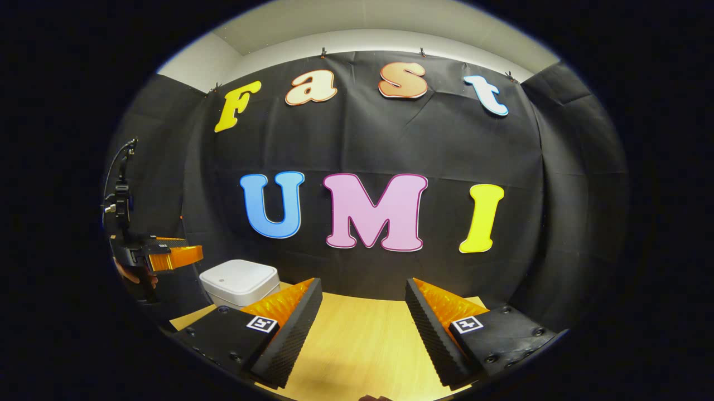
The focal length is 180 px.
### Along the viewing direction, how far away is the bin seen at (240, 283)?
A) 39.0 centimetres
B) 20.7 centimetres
A) 39.0 centimetres

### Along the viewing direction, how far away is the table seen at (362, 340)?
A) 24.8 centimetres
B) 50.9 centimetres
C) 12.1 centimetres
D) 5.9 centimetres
B) 50.9 centimetres

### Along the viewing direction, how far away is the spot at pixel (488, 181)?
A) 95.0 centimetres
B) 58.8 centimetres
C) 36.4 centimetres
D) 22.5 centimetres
B) 58.8 centimetres

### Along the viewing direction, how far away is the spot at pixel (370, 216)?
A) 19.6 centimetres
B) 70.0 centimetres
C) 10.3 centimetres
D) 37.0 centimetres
B) 70.0 centimetres

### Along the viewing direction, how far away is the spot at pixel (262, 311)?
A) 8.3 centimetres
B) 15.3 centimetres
A) 8.3 centimetres

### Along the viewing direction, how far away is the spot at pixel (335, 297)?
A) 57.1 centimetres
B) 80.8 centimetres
B) 80.8 centimetres

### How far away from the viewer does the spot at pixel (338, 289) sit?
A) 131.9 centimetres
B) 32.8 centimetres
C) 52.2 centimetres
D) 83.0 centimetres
D) 83.0 centimetres

